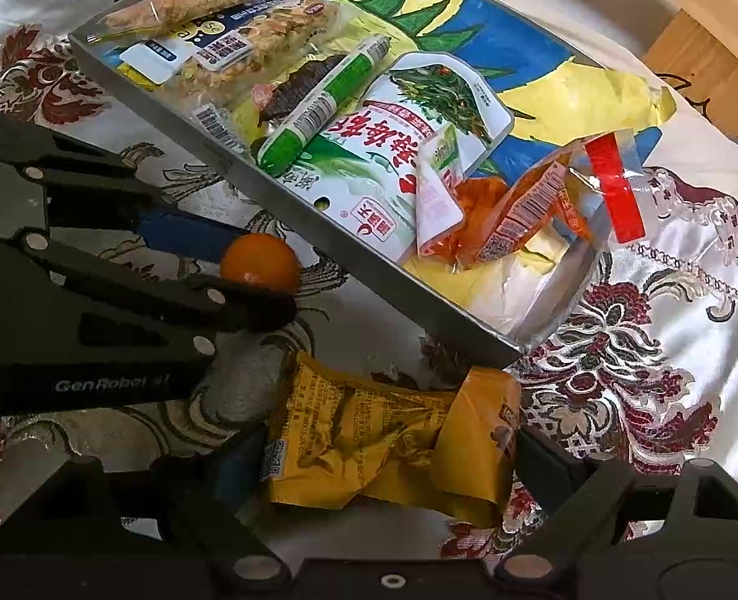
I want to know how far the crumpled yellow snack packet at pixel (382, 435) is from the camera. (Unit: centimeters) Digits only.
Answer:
12.7
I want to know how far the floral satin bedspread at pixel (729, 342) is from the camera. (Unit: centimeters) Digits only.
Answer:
20.3
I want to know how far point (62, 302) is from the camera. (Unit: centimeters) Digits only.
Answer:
9.5
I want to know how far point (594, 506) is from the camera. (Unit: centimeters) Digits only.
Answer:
6.9
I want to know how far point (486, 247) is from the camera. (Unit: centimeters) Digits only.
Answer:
19.9
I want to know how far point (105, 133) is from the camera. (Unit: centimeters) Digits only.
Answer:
23.1
